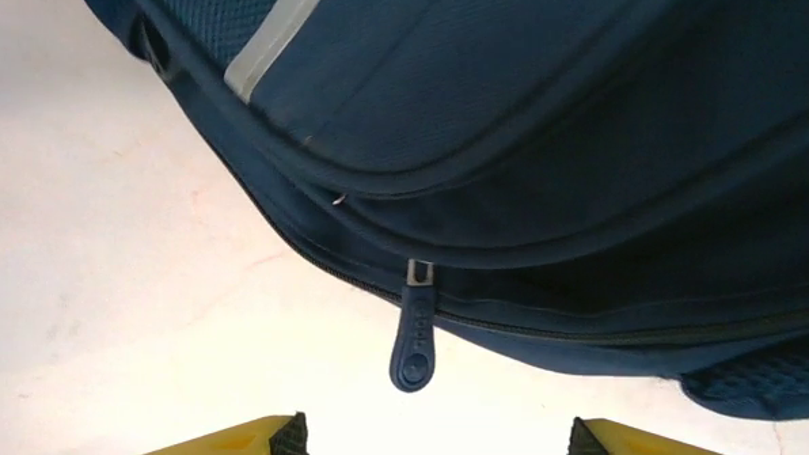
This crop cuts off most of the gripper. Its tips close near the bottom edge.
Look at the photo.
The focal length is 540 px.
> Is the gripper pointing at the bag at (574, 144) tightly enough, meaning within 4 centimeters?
No
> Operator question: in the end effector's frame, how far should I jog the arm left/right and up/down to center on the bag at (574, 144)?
2.7 centimeters to the right, then 4.3 centimeters up
